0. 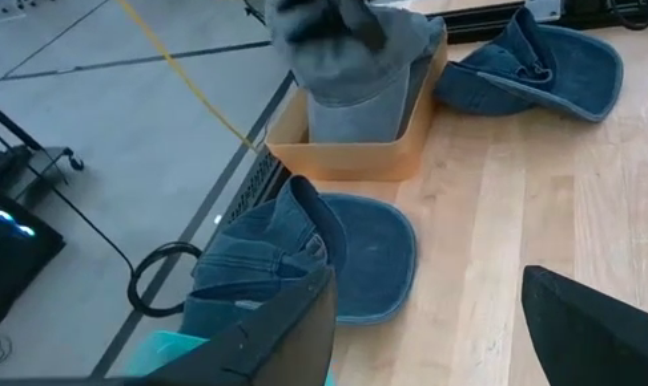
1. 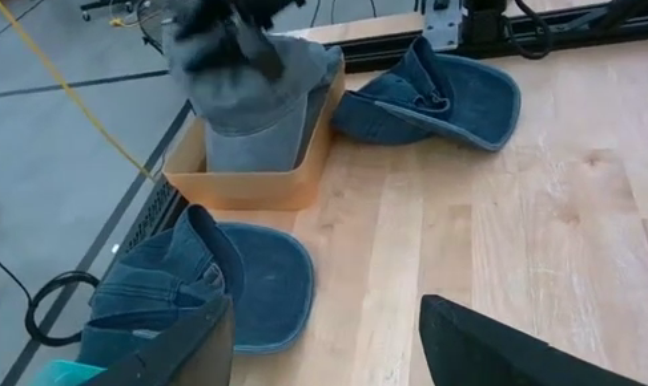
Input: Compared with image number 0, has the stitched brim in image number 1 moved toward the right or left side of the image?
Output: left
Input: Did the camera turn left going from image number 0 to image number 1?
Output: no
